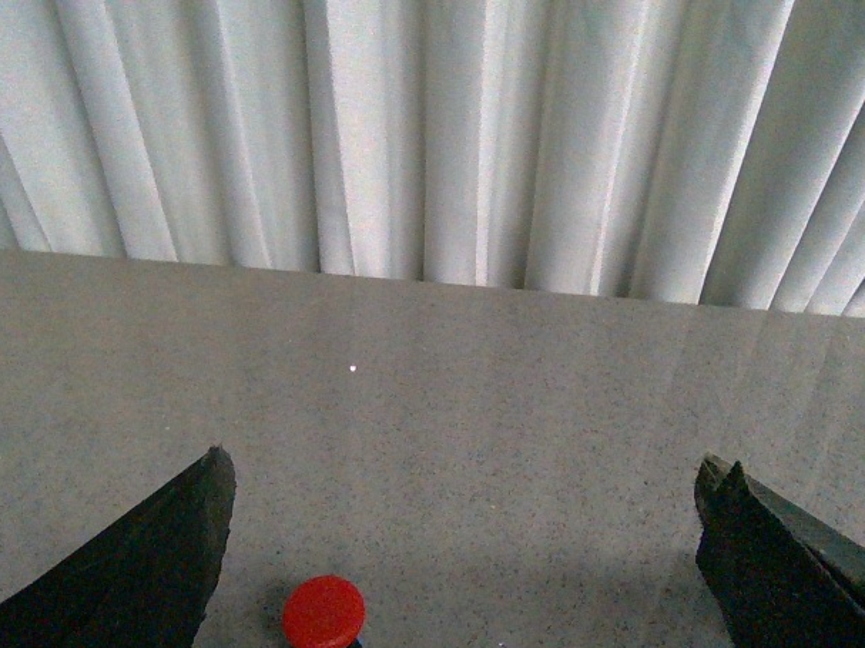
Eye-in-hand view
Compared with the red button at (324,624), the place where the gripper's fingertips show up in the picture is higher.
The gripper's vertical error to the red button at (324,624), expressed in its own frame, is 14.9 cm down.
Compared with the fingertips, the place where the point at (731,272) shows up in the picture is higher.
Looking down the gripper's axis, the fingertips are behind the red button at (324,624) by 7.1 cm.
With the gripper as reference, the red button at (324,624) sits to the left.
